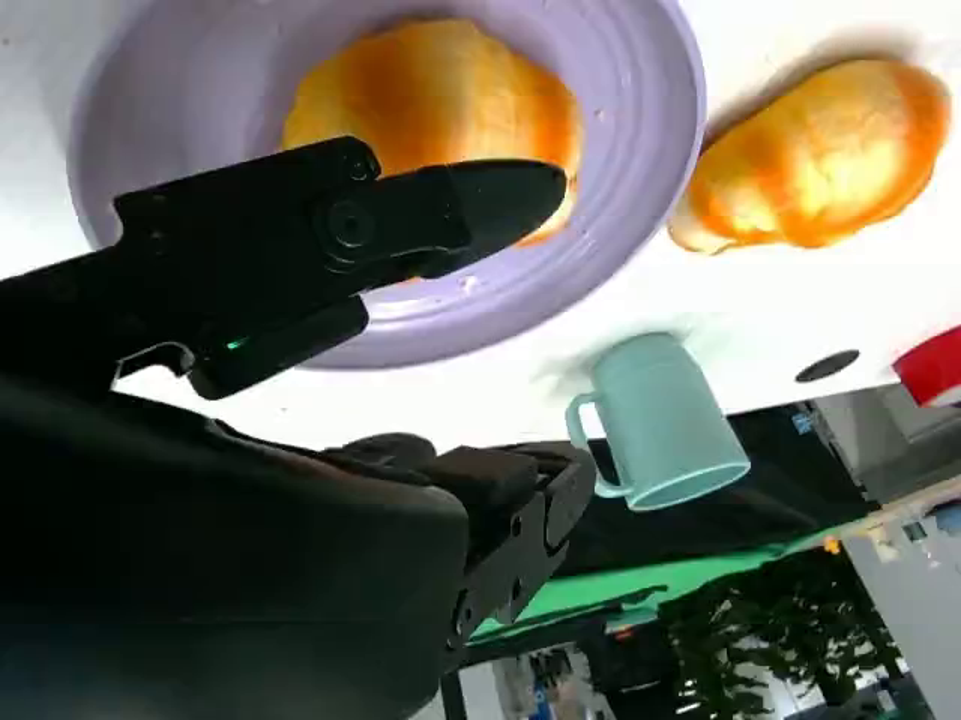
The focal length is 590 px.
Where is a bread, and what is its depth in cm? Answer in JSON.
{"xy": [436, 98], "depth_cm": 14.5}
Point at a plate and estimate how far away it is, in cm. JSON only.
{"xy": [631, 180], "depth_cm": 22.6}
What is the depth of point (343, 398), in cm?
34.8
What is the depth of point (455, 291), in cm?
27.0
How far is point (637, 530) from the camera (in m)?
0.831
